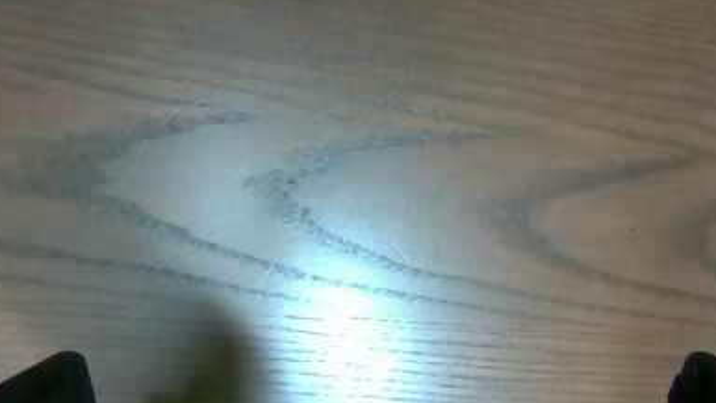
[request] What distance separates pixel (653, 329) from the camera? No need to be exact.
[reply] Somewhere near 12 in.
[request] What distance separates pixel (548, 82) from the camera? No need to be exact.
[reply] Somewhere near 10 in.
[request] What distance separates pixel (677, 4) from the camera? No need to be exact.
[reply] Somewhere near 10 in.
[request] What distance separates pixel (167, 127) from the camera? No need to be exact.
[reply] Somewhere near 10 in.
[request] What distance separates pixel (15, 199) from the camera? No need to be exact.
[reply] Somewhere near 10 in.
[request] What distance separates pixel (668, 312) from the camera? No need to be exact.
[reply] Somewhere near 12 in.
